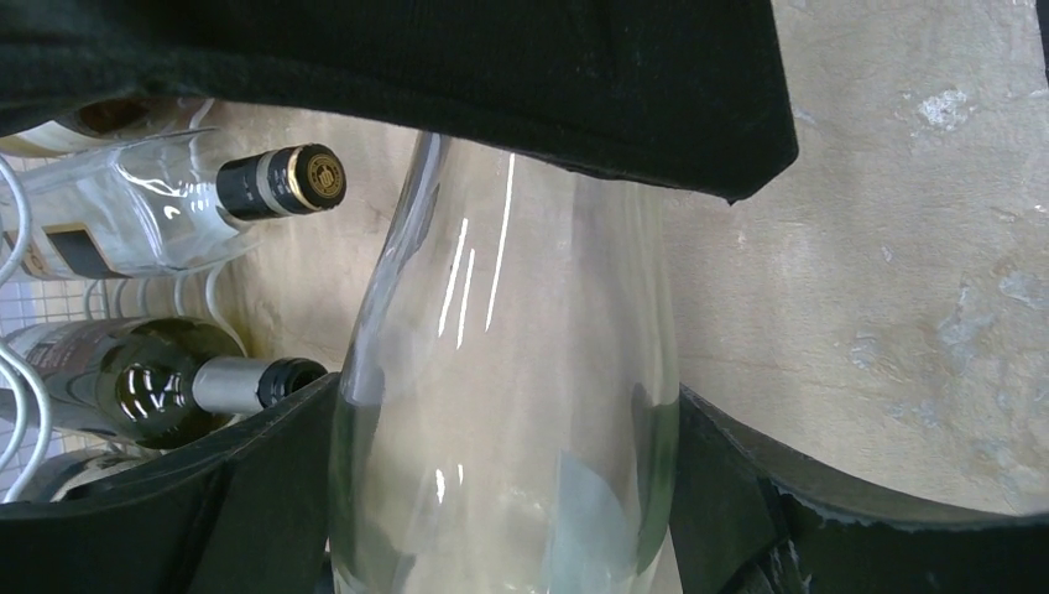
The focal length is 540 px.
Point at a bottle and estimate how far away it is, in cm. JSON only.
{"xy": [147, 204], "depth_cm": 24.6}
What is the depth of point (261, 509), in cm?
9.6
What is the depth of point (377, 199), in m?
0.270
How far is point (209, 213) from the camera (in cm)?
25.1
